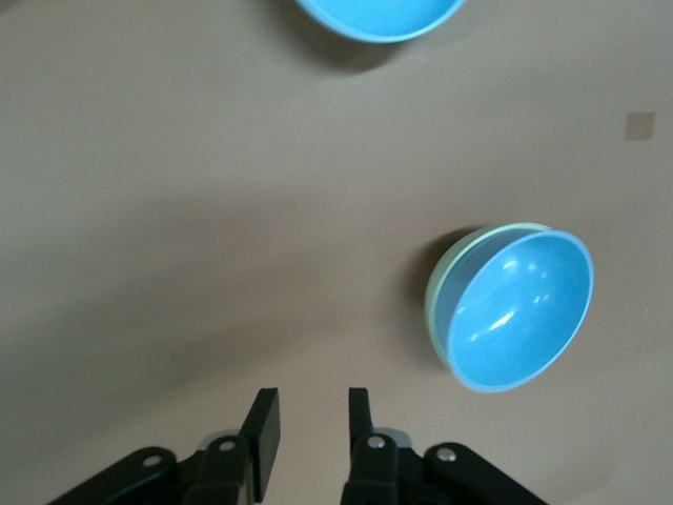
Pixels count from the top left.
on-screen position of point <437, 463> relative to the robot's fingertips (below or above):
below
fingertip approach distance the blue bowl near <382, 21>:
11.8 cm
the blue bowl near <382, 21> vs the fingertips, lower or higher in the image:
higher
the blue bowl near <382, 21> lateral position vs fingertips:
right by 3.8 cm
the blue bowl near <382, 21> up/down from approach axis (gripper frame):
up by 20.6 cm
